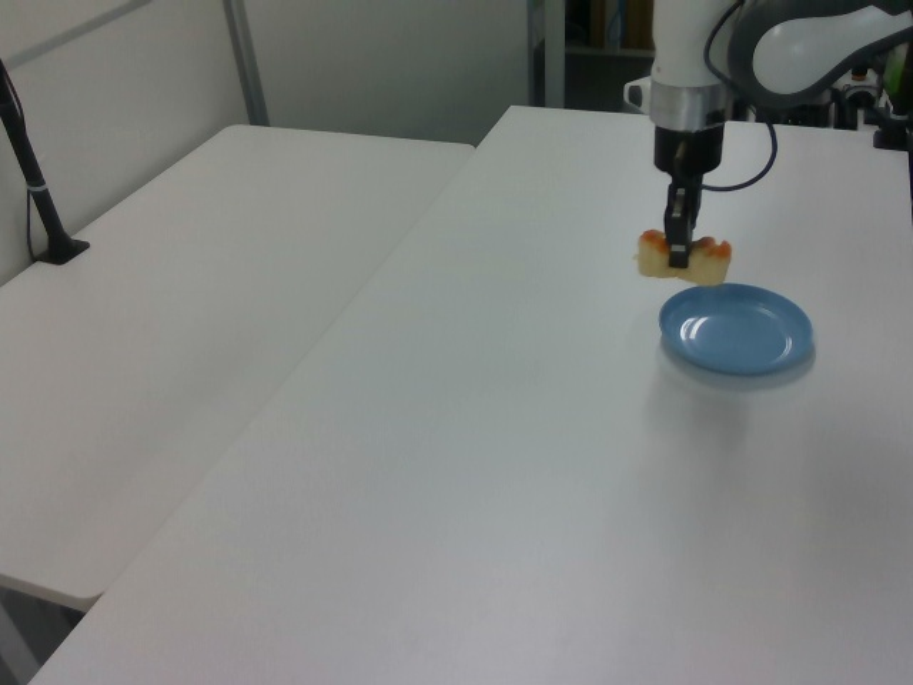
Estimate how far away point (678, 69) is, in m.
0.894
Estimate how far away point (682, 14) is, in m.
0.859
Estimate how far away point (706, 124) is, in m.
0.919
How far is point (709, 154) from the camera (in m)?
0.948
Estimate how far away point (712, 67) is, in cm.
88.8
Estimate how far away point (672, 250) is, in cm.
104.1
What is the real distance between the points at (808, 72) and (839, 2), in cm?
6.1
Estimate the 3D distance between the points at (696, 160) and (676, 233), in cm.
8.4
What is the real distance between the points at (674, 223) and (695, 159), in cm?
7.3
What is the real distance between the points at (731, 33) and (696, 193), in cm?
18.0
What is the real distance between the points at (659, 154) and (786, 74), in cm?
20.1
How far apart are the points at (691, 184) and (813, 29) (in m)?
0.235
